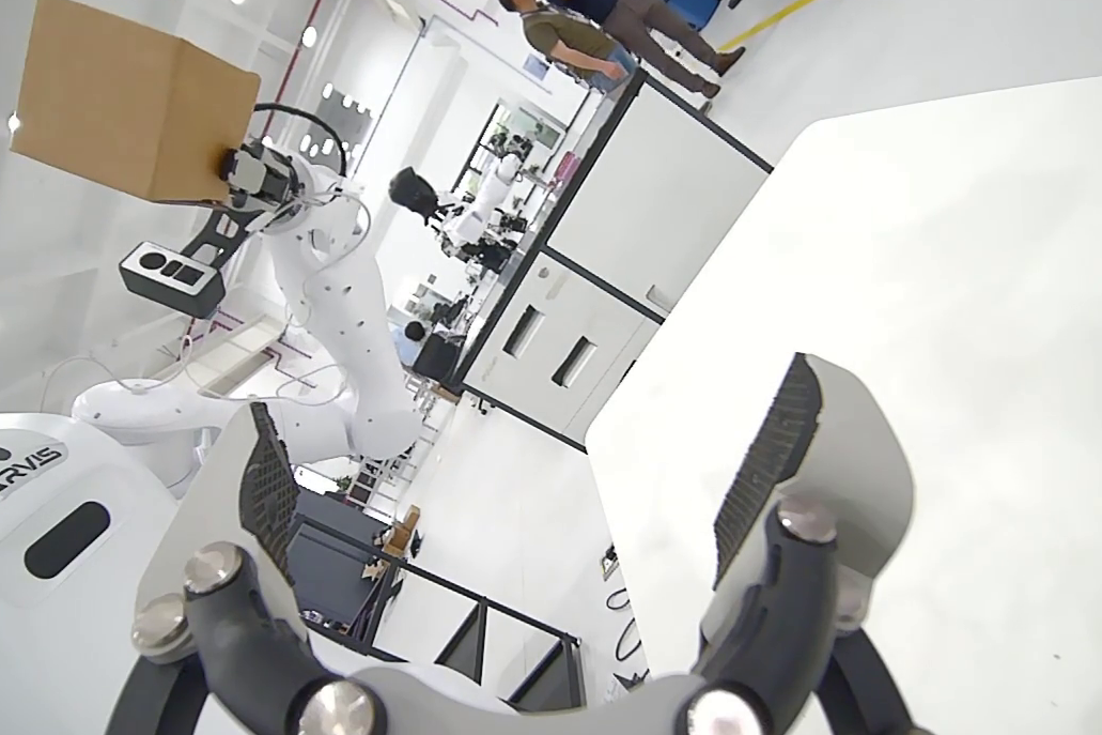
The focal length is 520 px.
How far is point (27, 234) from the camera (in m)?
3.49
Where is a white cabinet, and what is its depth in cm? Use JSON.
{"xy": [607, 259], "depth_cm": 106.0}
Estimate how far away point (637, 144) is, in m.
0.97
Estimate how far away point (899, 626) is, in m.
0.30
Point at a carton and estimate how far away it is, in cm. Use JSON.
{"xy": [133, 112], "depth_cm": 24.5}
